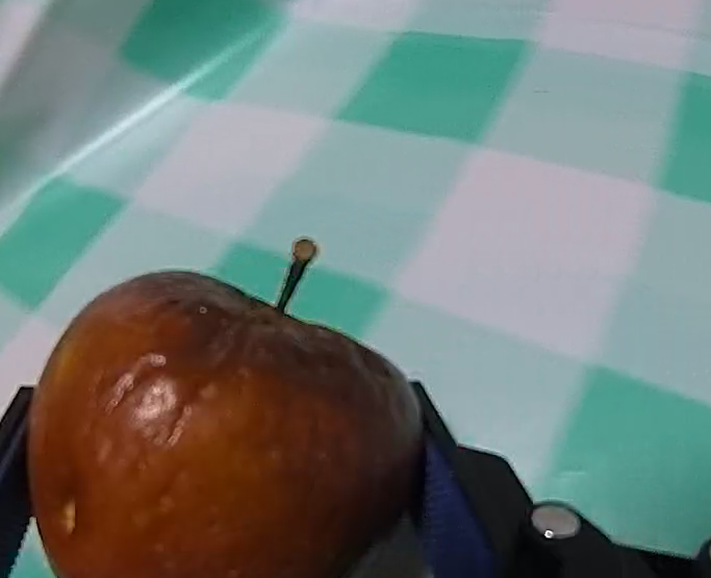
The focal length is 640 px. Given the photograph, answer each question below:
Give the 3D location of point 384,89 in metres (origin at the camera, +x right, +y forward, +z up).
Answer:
(0.012, 0.224, 0.071)

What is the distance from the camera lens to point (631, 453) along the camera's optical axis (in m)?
0.128

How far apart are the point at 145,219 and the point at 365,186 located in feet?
0.264

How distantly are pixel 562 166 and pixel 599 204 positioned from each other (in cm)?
1.8

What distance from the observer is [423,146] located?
20.0cm

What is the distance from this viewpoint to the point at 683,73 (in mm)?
188

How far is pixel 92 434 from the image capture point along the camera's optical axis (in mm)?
76

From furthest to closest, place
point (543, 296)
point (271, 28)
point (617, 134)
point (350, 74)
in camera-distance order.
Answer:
point (271, 28)
point (350, 74)
point (617, 134)
point (543, 296)

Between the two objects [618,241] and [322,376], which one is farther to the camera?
[618,241]

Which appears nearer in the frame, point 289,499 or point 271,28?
point 289,499

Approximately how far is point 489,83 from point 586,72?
0.035 m

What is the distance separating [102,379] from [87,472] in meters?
0.013

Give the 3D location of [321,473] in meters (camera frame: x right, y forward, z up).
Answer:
(-0.004, 0.082, -0.024)

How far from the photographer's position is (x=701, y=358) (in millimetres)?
135

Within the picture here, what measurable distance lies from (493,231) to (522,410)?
0.053 m

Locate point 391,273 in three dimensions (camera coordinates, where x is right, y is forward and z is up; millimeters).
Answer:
(10, 175, 4)

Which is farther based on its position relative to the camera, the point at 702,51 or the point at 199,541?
the point at 702,51

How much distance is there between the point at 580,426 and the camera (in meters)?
0.135

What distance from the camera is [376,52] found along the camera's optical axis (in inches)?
9.37

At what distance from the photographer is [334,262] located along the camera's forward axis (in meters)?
0.182

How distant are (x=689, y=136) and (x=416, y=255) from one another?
9.3cm

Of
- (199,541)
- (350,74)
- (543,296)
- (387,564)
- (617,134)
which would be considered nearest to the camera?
(199,541)

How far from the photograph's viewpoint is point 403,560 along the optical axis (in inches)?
5.09
